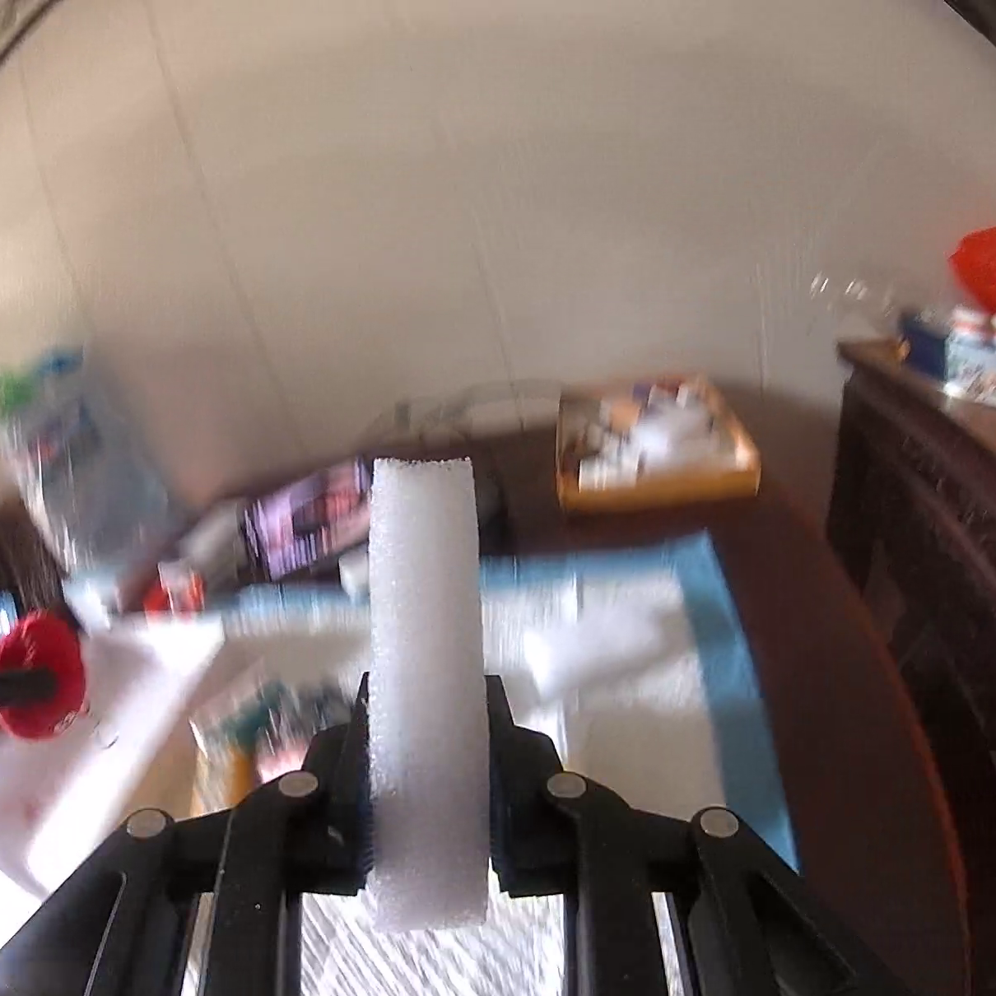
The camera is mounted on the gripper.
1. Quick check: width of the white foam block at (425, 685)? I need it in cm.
Maybe 2.1 centimetres.
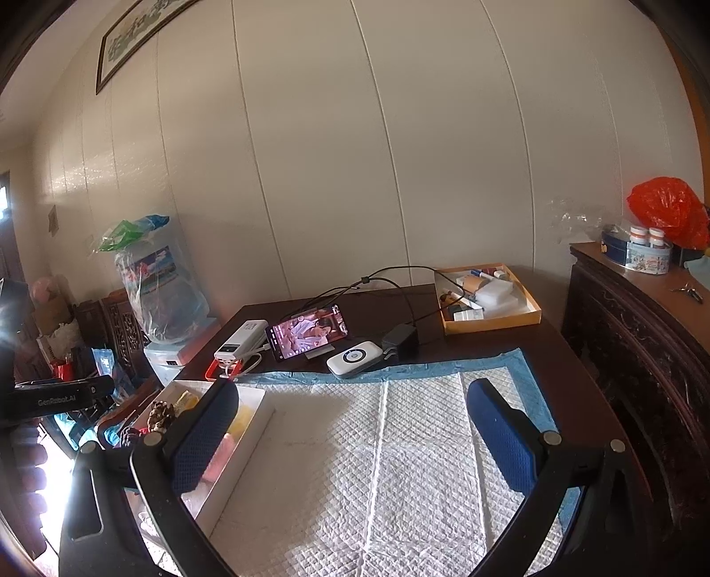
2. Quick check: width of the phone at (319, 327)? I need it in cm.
Maybe 7.4 centimetres.
